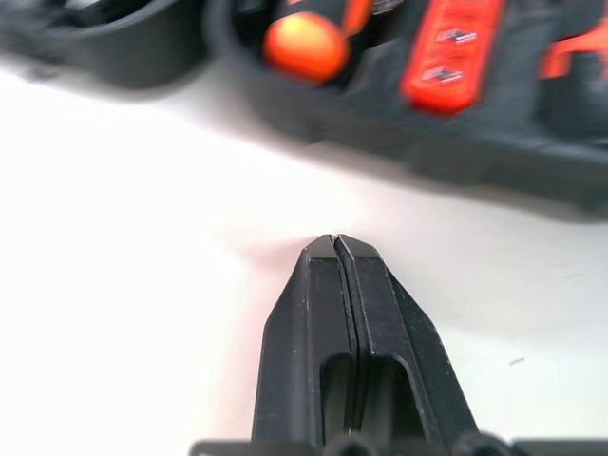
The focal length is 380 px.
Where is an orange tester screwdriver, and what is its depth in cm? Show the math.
Position in the image: (311, 47)
Opposite edges: (265, 42), (356, 42)
Size in the image = 356 - 265 = 91 px
True size: about 2.5 cm
Depth = focal length * true size / size in the image = 380 * 2.5 / 91 = 10.4 cm
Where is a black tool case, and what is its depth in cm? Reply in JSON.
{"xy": [497, 142], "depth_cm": 9.0}
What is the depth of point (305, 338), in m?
0.060
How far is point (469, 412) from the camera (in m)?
0.054
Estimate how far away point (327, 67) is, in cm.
10.2
